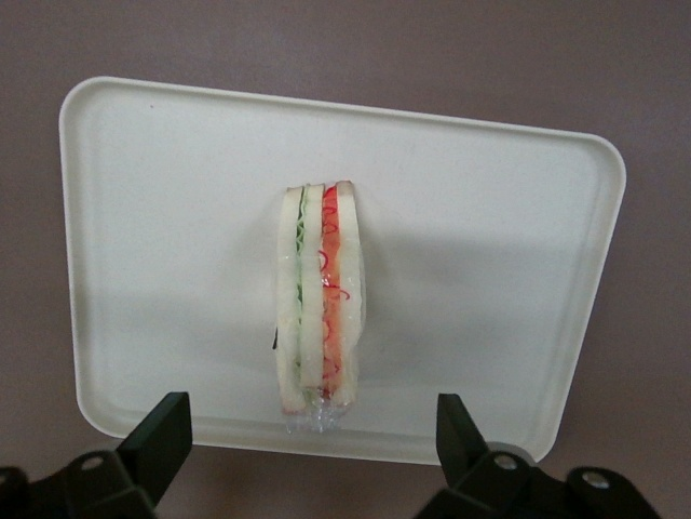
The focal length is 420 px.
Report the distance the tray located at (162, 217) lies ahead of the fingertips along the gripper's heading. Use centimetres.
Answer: 14.2 cm
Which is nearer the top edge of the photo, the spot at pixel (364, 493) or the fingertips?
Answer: the fingertips
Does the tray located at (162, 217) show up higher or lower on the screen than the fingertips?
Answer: higher
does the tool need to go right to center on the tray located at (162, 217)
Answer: no
